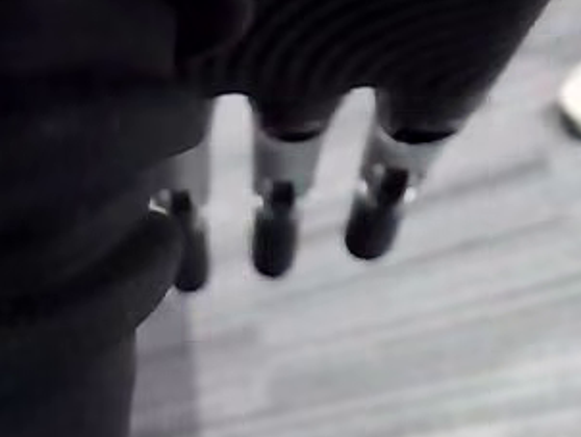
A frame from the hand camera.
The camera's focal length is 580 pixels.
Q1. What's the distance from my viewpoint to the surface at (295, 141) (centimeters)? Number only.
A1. 12.2

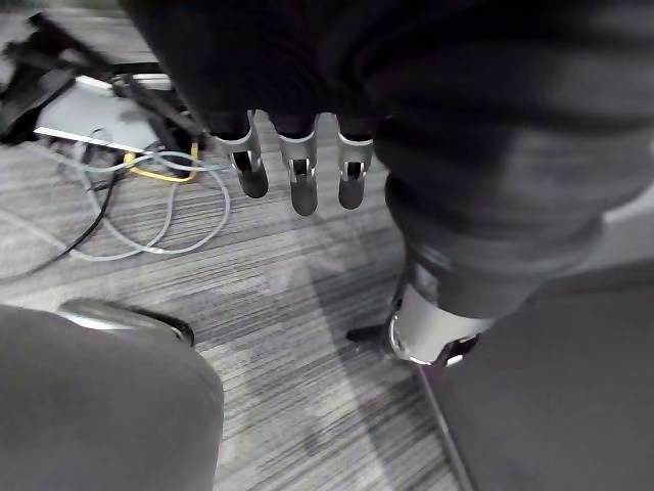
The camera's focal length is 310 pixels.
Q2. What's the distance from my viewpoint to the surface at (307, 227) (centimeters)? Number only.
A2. 63.2

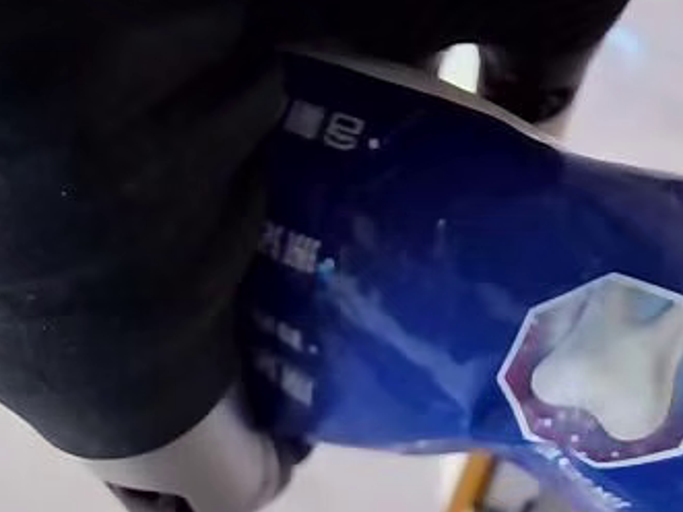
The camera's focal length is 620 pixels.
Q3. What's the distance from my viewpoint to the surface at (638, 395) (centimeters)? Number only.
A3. 7.7

